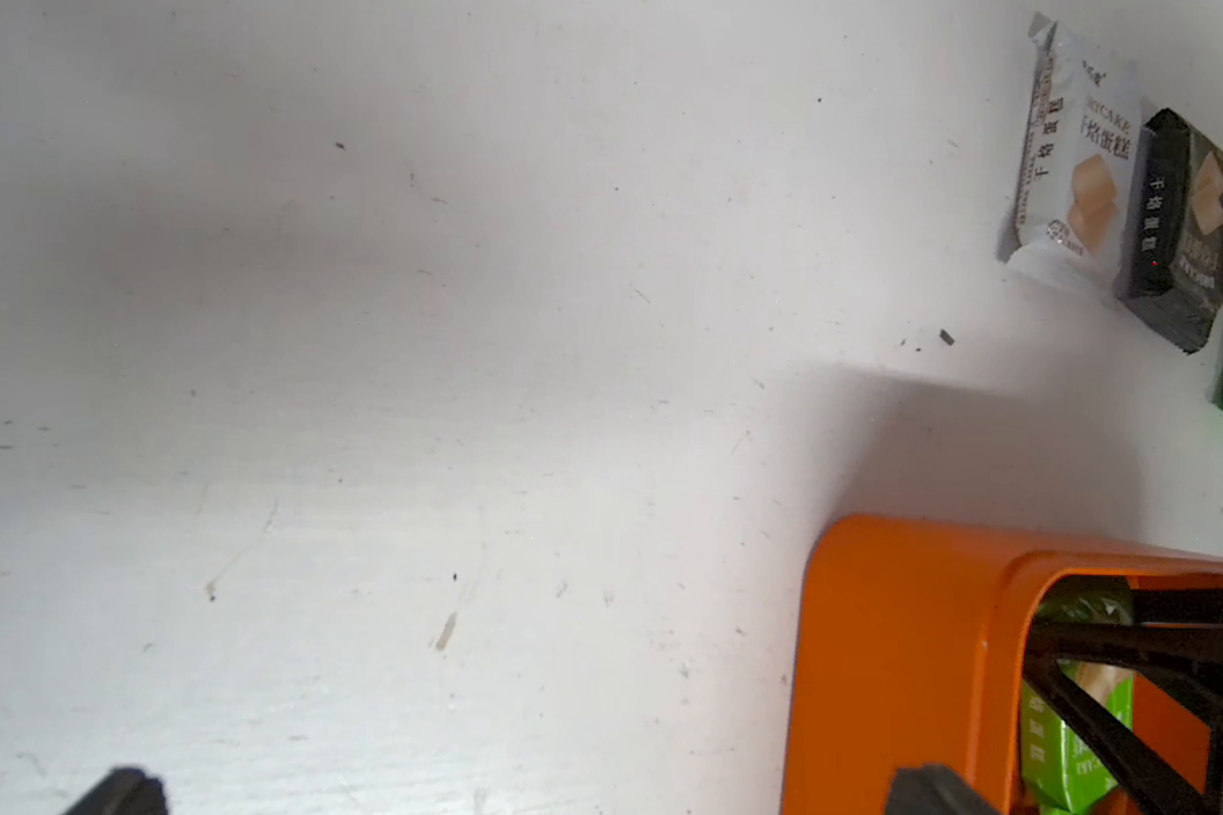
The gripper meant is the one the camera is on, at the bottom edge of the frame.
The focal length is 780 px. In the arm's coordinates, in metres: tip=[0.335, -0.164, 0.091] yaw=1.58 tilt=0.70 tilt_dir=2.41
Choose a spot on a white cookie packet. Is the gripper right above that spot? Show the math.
White cookie packet: at (1082, 127)
Going straight down, the gripper lands at: (350, 623)
Gap right in the image ≈ 0.250 m
Gap up in the image ≈ 0.128 m
Image right, in the arm's axes = (cos(yaw), sin(yaw)) = (cos(1.58), sin(1.58)) = (-0.009, 1.000)
Image up, in the arm's axes = (-sin(yaw), cos(yaw)) = (-1.000, -0.009)
Move = gap right × image right + gap up × image up = 0.250 × (-0.009, 1.000) + 0.128 × (-1.000, -0.009) = (-0.130, 0.249) m
Goal = tip + move = (0.335, -0.164) + (-0.130, 0.249) = (0.205, 0.085) m
Distance to move = √((-0.130)² + 0.249²) = 0.281 m
Lined up (within 0.02 m)? 0.281 ≥ 0.02, so no
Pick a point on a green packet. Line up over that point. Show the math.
Green packet: at (1067, 779)
Going straight down, the gripper lands at: (350, 623)
Gap right in the image ≈ 0.208 m
Gap up in the image ≈ -0.066 m
Image right, in the arm's axes = (cos(yaw), sin(yaw)) = (cos(1.58), sin(1.58)) = (-0.009, 1.000)
Image up, in the arm's axes = (-sin(yaw), cos(yaw)) = (-1.000, -0.009)
Move = gap right × image right + gap up × image up = 0.208 × (-0.009, 1.000) + (-0.066) × (-1.000, -0.009) = (0.064, 0.209) m
Goal = tip + move = (0.335, -0.164) + (0.064, 0.209) = (0.399, 0.045) m
Distance to move = √(0.064² + 0.209²) = 0.219 m
Lined up already (within 0.02 m)? 0.219 ≥ 0.02, so no
